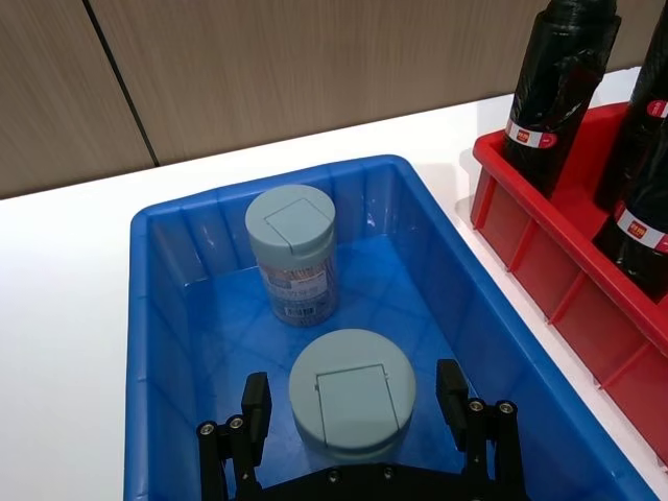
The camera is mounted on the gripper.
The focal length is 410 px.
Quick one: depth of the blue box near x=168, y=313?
It's 22.6 cm away.
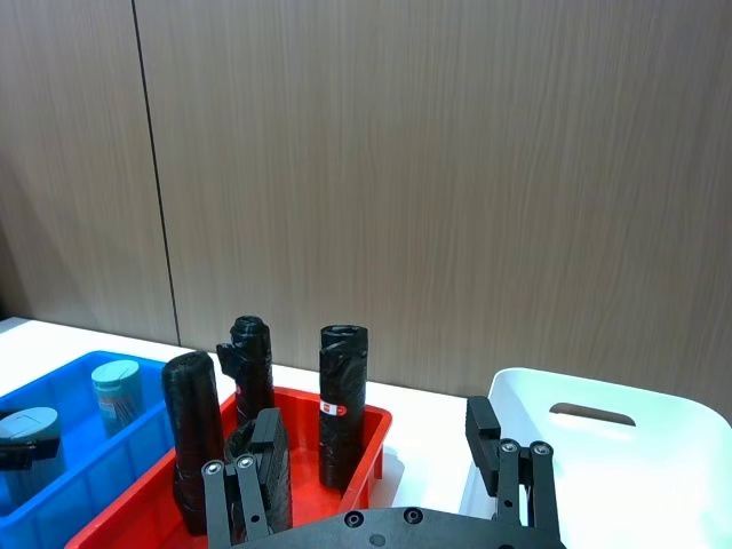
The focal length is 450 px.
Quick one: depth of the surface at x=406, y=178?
It's 55.2 cm away.
